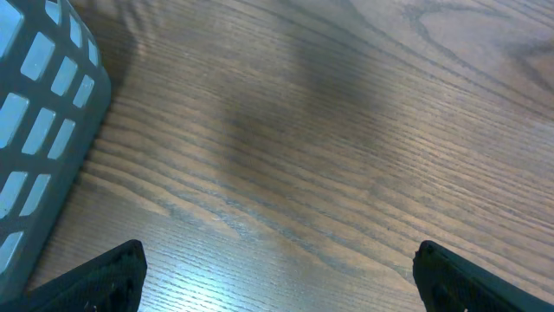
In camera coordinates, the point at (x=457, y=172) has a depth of 10.0 inches.
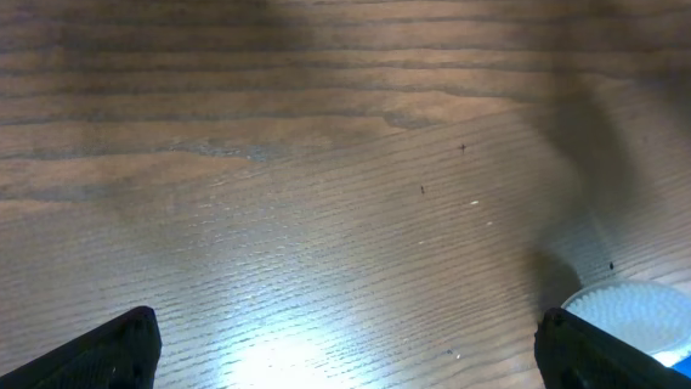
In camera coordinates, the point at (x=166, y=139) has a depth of 7.6 inches.
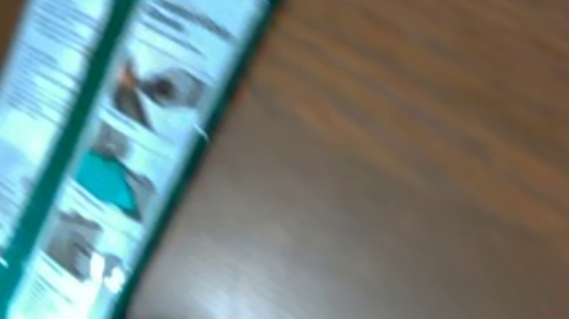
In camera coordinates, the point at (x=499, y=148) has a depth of 12.3 inches.
